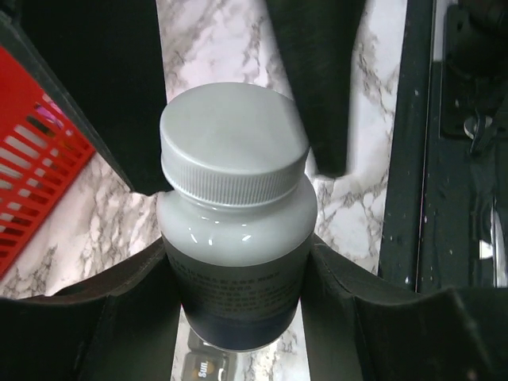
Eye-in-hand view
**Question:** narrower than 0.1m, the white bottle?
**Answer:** Yes

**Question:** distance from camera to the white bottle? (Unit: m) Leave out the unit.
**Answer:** 0.08

